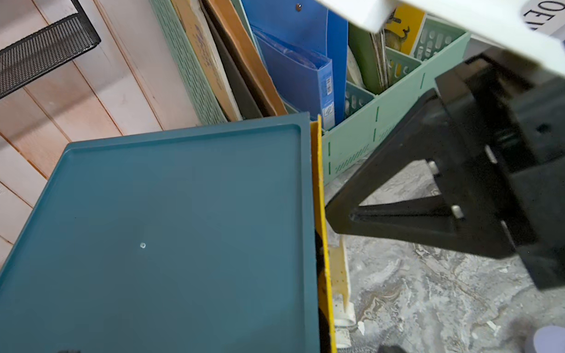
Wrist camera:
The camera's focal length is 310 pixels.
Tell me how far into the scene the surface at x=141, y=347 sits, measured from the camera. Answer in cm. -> The surface at x=141, y=347 sits about 14.1 centimeters away.
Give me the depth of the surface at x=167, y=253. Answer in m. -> 0.169 meters from the camera.
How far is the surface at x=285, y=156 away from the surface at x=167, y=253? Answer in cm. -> Around 9.1 centimeters.
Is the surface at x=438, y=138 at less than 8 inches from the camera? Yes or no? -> Yes
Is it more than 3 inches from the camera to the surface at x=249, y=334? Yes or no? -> Yes
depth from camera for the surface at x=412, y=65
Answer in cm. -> It's roughly 45.2 centimeters from the lens.
